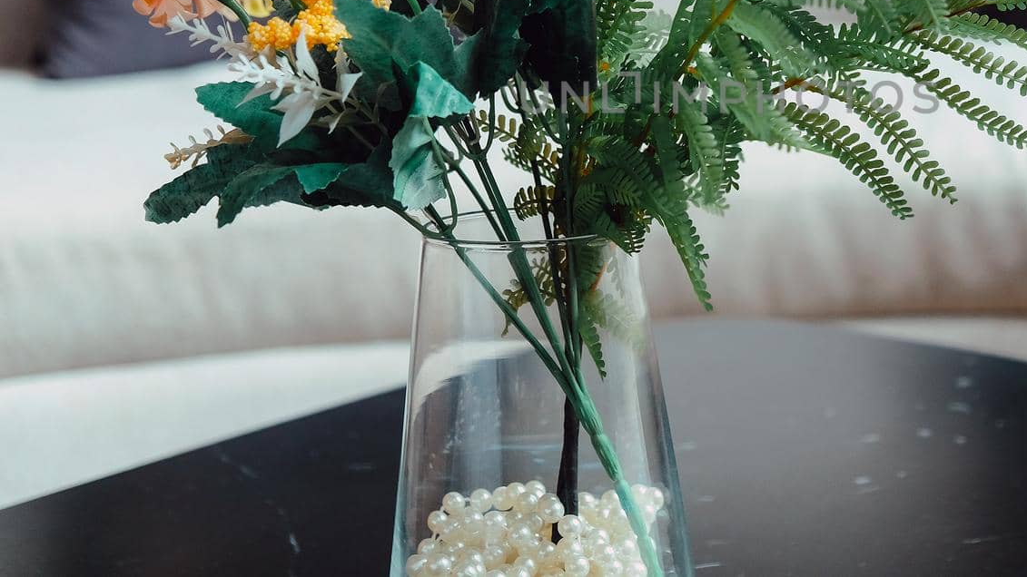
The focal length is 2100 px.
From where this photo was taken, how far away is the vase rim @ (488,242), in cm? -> Roughly 91.6 cm.
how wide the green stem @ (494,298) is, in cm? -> I'd estimate 0.4 cm.
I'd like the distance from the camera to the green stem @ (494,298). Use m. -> 0.918 m.
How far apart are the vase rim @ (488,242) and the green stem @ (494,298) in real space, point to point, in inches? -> It's about 1.0 in.
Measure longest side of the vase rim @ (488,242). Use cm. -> It's 8.6 cm long.
